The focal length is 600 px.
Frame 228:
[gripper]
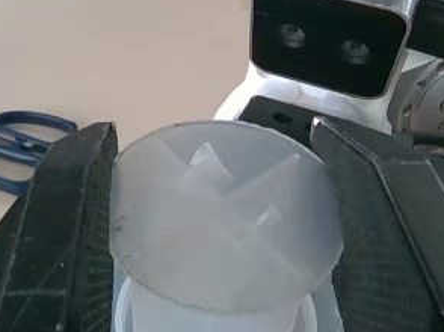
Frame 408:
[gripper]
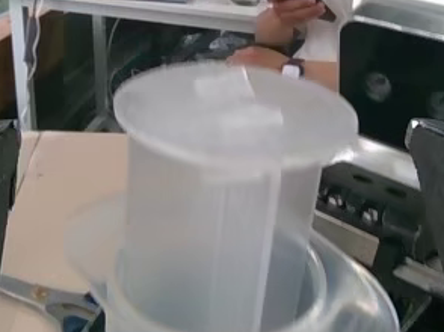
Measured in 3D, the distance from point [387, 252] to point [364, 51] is 2 inches.
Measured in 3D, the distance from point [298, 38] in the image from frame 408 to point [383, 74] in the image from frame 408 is 40 inches.
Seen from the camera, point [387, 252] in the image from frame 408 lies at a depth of 7 inches.
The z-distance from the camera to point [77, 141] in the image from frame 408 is 25 inches.
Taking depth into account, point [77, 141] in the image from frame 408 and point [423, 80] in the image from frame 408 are 20 inches apart.
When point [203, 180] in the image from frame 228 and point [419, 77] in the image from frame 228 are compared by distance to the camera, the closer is point [203, 180] in the image from frame 228.
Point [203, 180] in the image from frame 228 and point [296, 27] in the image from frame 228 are 3 inches apart.
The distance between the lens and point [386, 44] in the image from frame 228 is 6 inches.
